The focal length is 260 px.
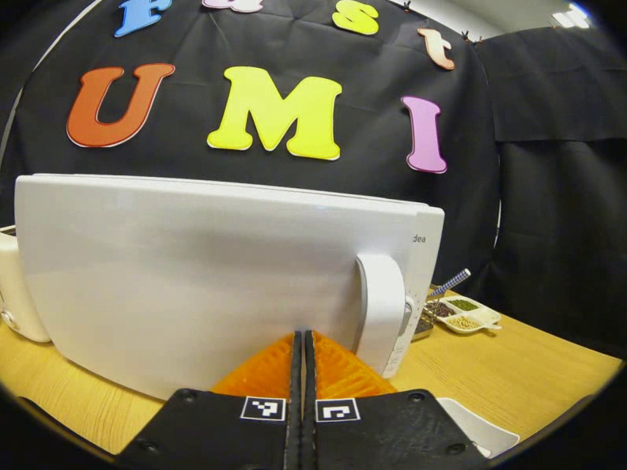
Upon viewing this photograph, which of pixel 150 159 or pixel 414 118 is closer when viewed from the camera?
pixel 150 159

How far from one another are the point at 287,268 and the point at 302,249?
15mm

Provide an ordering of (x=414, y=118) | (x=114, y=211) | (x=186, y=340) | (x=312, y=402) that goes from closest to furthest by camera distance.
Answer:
(x=312, y=402) < (x=114, y=211) < (x=186, y=340) < (x=414, y=118)

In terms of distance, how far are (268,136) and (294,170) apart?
11.6 cm

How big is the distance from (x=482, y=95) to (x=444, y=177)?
486mm

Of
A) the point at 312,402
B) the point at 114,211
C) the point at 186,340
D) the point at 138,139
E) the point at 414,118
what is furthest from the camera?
the point at 414,118

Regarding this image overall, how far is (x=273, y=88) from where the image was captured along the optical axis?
53.9 cm

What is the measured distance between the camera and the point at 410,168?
2.161 ft

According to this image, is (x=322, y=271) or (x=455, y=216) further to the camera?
(x=455, y=216)

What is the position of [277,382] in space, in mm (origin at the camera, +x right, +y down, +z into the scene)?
(-15, 72, 90)

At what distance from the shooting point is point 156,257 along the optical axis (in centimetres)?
11.7

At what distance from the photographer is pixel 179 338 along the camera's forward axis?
130 millimetres

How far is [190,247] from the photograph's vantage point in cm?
12.1

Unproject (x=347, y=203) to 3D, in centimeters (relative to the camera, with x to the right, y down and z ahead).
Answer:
(1.9, -2.0, 13.9)

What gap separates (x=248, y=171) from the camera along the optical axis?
555mm

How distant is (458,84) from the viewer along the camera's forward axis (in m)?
0.653

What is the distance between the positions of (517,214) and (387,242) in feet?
2.833

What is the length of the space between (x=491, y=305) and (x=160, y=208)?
3.445 feet

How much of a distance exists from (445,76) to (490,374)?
0.985m

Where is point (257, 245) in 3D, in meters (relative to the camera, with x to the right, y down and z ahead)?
(-0.029, 0.006, 0.129)

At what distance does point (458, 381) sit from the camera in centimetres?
24.0

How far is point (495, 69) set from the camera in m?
0.612
